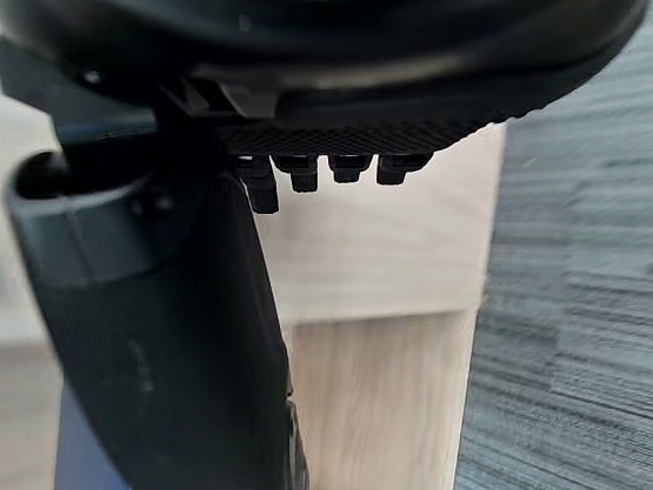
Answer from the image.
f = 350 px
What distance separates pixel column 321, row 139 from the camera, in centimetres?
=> 7.3 centimetres
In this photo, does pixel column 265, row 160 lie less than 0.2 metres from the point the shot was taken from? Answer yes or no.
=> yes
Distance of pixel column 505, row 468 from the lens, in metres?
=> 0.542 metres
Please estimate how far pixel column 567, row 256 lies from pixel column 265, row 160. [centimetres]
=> 56.8 centimetres
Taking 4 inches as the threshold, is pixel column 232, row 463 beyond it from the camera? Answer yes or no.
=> no
